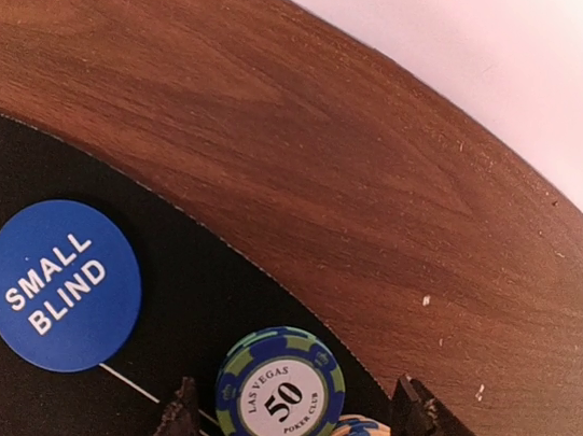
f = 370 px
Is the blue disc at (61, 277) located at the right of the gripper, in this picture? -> No.
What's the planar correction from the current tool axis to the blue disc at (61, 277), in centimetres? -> left: 6.5, then up: 3.4
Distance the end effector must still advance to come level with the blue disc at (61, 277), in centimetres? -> 0.8
